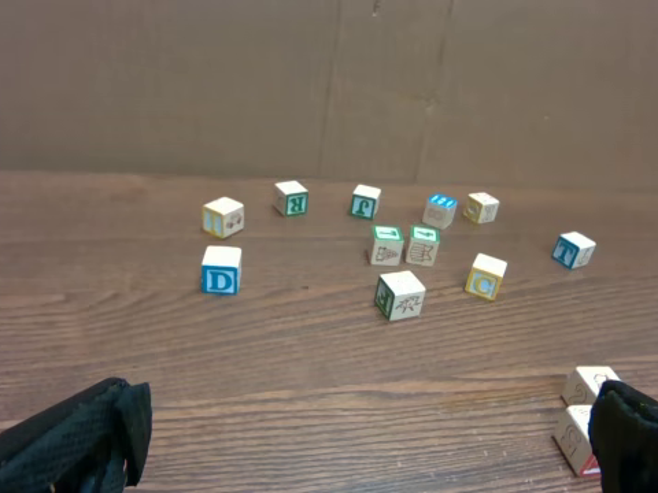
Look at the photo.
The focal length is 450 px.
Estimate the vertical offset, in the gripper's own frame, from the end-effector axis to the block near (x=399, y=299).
down 5.1 inches

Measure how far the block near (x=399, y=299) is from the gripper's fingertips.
~11.1 inches

